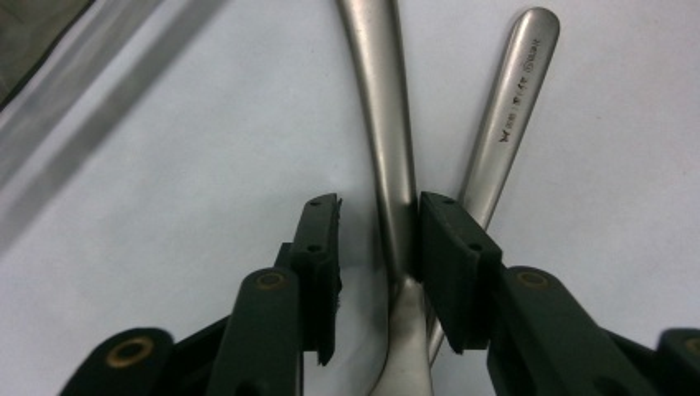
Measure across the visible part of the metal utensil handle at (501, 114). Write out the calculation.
True span ≈ 1.2 cm
Endpoints: (487, 109), (527, 123)
Span in pixels = √((527 - 487)² + (123 - 109)²) = 42 px
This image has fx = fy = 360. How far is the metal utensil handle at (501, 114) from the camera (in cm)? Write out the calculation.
Distance = focal length × true span / span in pixels = 360 × 1.2 / 42 = 10.3 cm
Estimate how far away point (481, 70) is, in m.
0.104
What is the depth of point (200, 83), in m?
0.103
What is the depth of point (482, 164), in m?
0.105
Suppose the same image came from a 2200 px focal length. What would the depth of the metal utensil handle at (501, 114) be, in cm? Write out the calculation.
Distance = focal length × true span / span in pixels = 2200 × 1.2 / 42 = 62.9 cm
